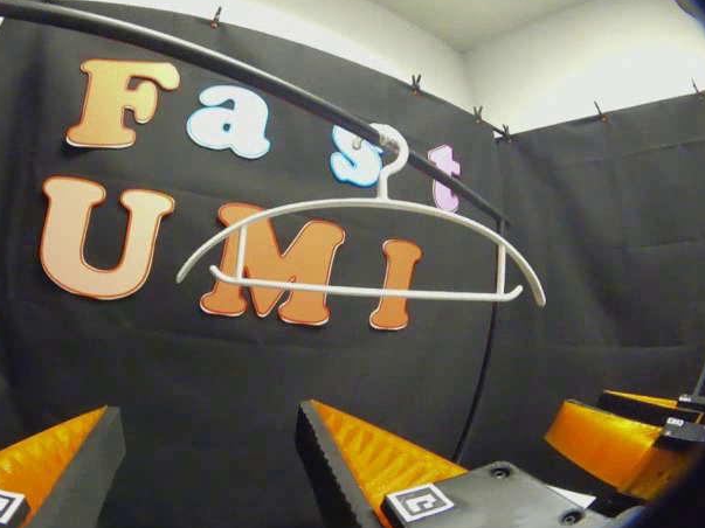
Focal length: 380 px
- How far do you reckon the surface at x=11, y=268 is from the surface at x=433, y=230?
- Approx. 120.7 cm.
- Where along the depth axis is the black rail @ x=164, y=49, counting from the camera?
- Approx. 21.4 cm.
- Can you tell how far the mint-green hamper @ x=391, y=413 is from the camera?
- Not in view.
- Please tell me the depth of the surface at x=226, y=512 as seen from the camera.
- Approx. 83.7 cm.
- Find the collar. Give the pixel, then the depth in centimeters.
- Not in view.
